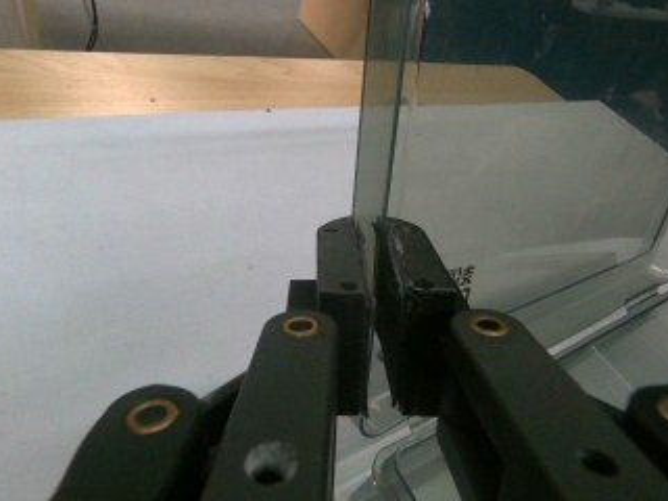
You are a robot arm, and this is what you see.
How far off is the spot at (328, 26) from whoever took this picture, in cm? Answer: 198.3cm.
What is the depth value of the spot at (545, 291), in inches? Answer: 8.0in.
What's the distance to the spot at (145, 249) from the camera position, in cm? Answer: 18.4cm.
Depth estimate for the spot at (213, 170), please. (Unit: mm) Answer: 229mm.
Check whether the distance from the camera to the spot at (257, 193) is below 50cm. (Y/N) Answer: Y.
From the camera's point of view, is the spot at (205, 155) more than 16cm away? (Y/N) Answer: Y.
